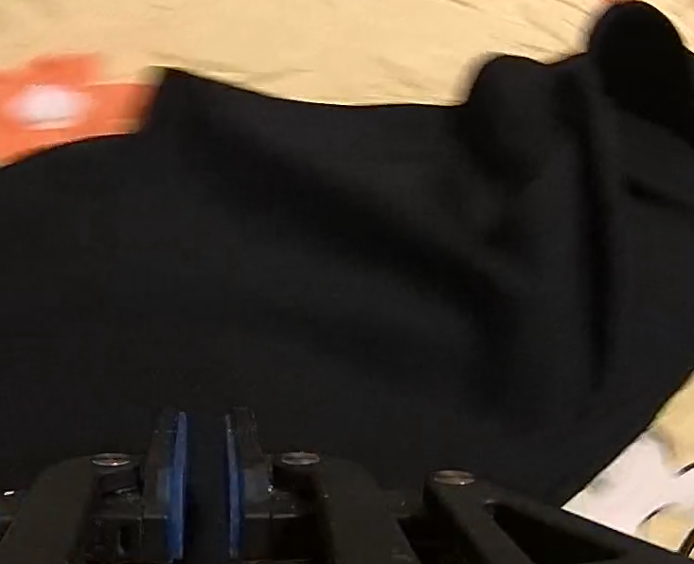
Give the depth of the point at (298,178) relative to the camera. 286 millimeters.
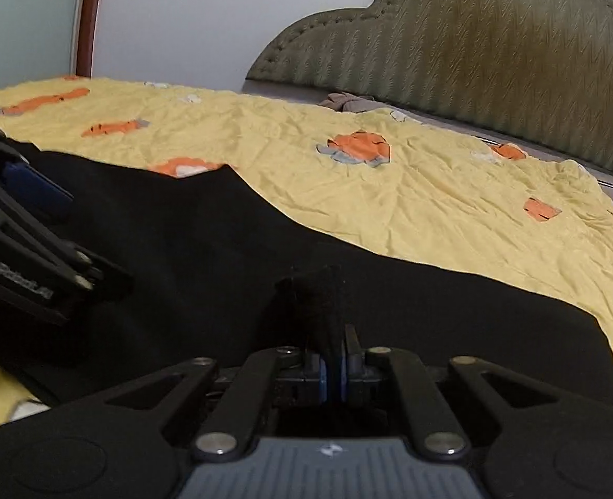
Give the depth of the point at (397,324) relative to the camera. 238 millimeters.
